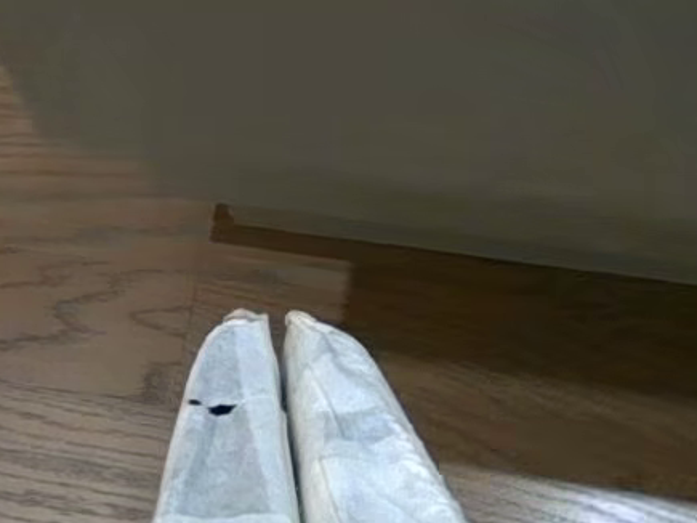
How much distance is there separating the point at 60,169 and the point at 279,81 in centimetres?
38.7

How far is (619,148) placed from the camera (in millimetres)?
703

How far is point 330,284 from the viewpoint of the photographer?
37.38 inches

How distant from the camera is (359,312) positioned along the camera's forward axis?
37.10 inches

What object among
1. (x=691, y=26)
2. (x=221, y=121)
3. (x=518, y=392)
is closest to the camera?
(x=691, y=26)

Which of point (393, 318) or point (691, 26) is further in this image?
point (393, 318)

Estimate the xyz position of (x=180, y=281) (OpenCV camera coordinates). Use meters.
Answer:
(-0.156, 0.018, 0.952)

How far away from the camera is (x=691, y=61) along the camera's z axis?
0.61 metres

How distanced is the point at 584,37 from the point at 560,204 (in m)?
0.21

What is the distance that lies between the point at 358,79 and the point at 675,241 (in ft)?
0.97

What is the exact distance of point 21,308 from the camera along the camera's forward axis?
3.090 ft

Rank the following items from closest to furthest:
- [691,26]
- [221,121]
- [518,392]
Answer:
[691,26] → [221,121] → [518,392]

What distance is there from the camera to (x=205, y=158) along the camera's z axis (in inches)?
31.64

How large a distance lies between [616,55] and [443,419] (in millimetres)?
387

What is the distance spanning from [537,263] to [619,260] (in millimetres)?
73

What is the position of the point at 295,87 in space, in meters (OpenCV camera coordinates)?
(-0.037, -0.110, 0.689)

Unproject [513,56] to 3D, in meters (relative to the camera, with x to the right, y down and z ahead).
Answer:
(0.089, -0.113, 0.627)

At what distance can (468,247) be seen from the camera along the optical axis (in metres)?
0.91

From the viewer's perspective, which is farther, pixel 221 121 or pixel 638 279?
pixel 638 279

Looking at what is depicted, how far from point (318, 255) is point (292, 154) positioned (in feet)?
0.65

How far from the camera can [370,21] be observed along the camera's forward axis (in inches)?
24.06

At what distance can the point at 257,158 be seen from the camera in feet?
2.59
